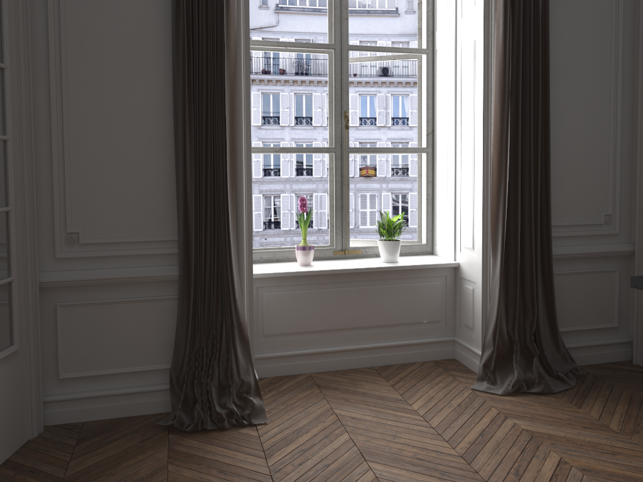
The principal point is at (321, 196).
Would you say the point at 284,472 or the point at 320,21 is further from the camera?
the point at 320,21

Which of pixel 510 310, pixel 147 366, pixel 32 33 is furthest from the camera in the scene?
pixel 510 310

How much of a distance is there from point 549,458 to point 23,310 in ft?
8.59

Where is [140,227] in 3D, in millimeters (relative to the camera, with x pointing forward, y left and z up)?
(3046, 994, -173)

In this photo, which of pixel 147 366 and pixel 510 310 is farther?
pixel 510 310

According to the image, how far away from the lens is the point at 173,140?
10.1ft

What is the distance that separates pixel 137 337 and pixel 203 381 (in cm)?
44

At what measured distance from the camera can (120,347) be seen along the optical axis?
9.97 feet

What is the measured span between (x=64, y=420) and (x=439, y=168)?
288 cm

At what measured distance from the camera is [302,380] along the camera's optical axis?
3.55m

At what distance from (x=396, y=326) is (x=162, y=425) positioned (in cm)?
166

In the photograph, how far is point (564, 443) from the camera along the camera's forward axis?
271cm

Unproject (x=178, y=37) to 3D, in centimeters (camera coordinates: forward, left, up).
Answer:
(297, 76, 85)

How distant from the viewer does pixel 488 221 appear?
3560mm

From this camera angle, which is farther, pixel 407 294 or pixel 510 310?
pixel 407 294

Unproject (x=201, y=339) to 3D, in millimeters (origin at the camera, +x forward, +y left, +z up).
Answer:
(3031, 657, -786)

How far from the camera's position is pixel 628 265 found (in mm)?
3872

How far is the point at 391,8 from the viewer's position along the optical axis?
6937 millimetres

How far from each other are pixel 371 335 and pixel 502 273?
98cm

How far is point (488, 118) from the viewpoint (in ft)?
11.6

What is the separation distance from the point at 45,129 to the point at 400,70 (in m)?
4.91

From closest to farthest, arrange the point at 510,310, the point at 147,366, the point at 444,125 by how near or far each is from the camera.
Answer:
the point at 147,366 → the point at 510,310 → the point at 444,125

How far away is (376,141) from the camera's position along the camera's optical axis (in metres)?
7.00
